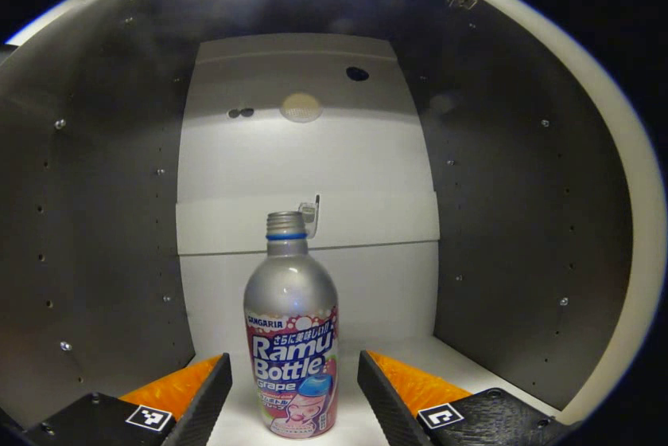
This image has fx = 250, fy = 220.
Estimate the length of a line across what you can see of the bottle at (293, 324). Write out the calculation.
True span ≈ 5.4 cm
Edge pixels: (245, 324), (338, 324)
Span in pixels = 338 − 245 = 93 px
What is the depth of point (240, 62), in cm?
28.9
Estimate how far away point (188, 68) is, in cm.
26.5
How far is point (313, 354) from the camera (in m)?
0.132
